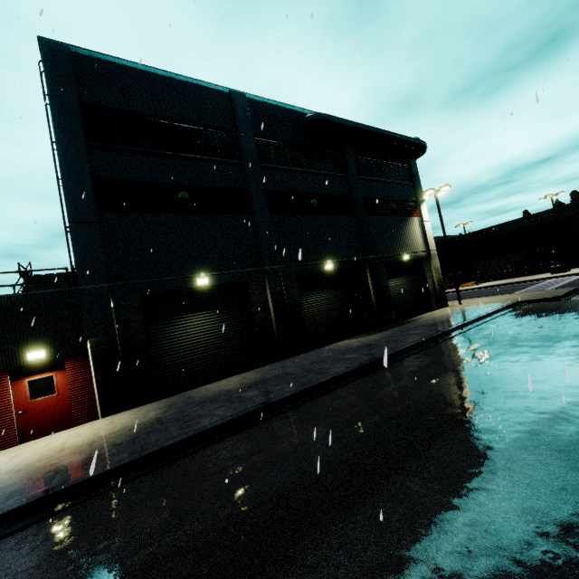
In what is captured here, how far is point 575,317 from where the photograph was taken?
42.0ft

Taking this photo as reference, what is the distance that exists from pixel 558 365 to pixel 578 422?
3580mm

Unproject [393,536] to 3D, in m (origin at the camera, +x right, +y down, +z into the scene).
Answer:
(1.28, 3.03, 3.55)

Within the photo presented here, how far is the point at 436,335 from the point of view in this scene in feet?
45.0

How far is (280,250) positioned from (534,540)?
14.4m

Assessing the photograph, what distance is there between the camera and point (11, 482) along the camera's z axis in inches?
262

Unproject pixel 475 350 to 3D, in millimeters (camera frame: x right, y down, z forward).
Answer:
(6959, 2286, 10836)

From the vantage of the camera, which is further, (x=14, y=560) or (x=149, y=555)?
(x=14, y=560)

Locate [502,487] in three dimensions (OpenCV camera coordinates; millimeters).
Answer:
(2941, 2729, 3996)

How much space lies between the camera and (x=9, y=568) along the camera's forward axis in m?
4.30

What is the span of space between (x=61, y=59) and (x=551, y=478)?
62.4 feet

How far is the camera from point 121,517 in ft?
16.3

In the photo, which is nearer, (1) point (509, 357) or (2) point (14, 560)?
(2) point (14, 560)

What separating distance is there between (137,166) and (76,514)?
12.5 metres

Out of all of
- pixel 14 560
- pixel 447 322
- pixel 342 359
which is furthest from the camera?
pixel 447 322

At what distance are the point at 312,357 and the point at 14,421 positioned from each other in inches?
442

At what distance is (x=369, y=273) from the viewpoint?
64.8 feet

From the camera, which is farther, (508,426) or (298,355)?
(298,355)

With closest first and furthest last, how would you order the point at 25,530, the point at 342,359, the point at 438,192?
the point at 25,530, the point at 342,359, the point at 438,192

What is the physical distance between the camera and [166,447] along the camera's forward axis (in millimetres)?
6945

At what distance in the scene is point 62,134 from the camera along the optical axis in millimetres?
11281

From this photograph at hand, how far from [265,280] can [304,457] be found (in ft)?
34.2

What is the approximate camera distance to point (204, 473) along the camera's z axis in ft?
19.3
